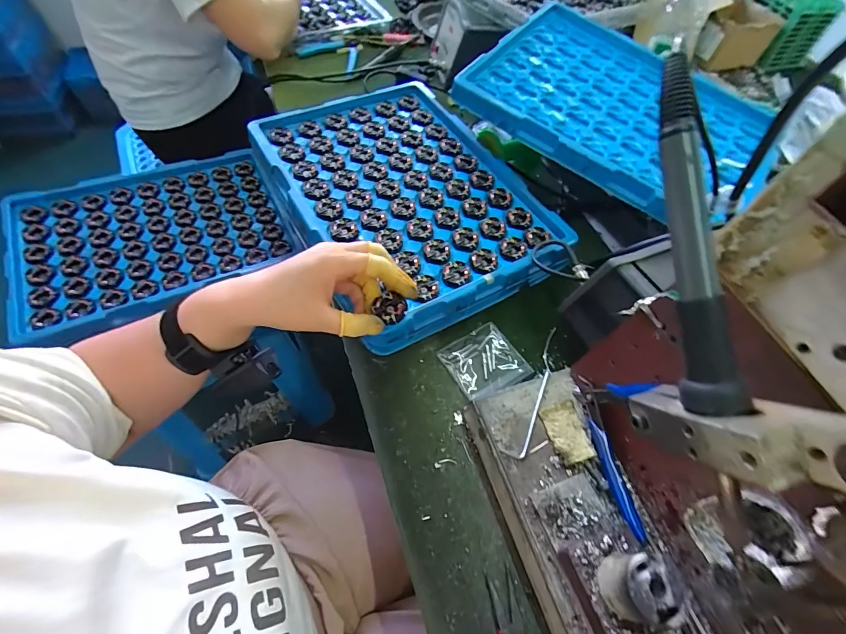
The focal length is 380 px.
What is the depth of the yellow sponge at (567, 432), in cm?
32.3
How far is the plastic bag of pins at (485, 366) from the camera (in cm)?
41.0
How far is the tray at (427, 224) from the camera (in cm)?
49.6
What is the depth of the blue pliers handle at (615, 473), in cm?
30.7
